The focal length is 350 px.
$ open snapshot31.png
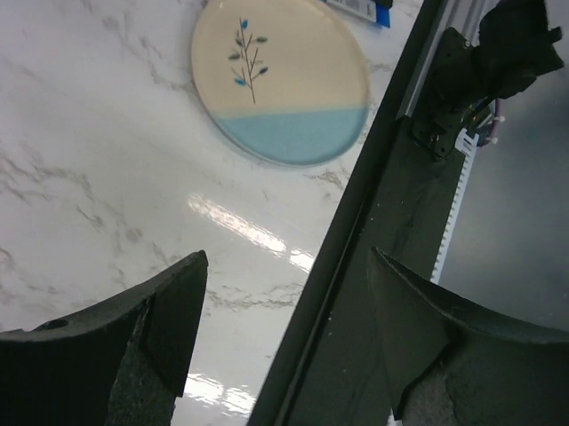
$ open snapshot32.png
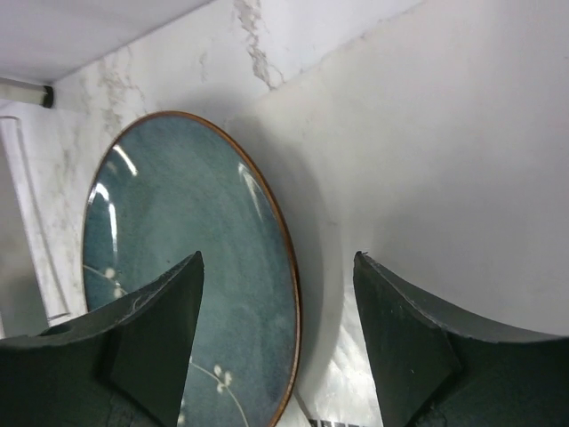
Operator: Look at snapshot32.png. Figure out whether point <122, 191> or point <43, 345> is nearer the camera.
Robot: point <43, 345>
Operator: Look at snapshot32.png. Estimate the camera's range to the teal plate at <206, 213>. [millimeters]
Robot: 213
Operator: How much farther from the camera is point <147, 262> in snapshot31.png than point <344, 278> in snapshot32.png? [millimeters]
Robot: 135
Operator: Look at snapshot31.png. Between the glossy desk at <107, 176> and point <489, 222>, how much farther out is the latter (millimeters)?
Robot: 190
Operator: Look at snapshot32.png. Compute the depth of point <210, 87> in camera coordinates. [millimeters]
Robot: 222
